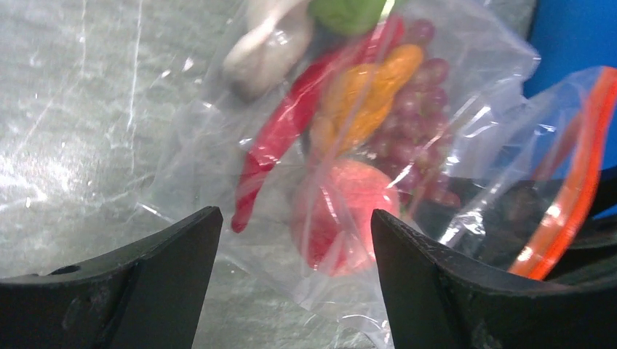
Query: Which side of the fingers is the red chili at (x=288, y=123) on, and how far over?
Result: left: 0.6 cm
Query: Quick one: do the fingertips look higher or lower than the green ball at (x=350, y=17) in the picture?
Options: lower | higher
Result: lower
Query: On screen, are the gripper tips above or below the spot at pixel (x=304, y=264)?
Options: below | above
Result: above
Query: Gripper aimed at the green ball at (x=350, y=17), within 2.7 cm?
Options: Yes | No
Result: No
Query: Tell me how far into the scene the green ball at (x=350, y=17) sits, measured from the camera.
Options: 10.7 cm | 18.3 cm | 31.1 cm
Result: 18.3 cm
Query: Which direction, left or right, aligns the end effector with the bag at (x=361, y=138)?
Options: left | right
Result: right
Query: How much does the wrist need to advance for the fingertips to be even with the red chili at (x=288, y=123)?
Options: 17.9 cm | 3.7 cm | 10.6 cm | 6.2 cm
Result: 6.2 cm
